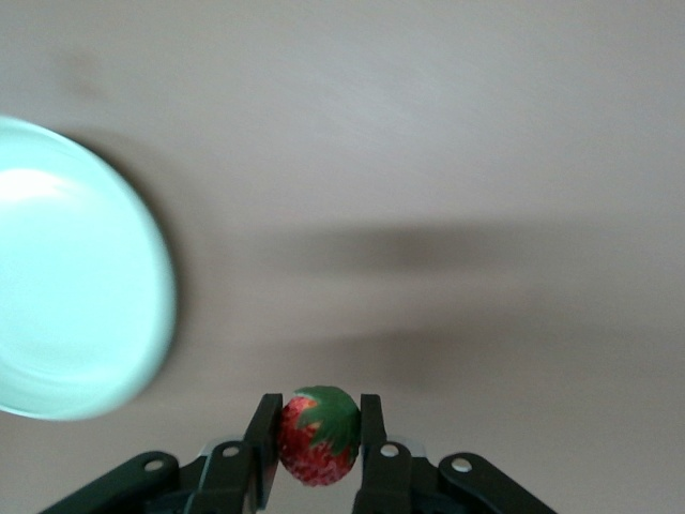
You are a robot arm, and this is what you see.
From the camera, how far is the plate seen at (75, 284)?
That's 11.1 inches.
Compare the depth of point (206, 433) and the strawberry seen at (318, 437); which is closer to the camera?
Closer: the strawberry seen at (318, 437)
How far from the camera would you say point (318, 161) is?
9.8 inches, roughly.
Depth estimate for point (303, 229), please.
Point (303, 229) sits about 10.2 inches away.
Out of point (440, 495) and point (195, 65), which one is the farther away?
I think point (195, 65).
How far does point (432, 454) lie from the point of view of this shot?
It's 11.1 inches away.
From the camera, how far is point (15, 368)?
Close to 11.7 inches.
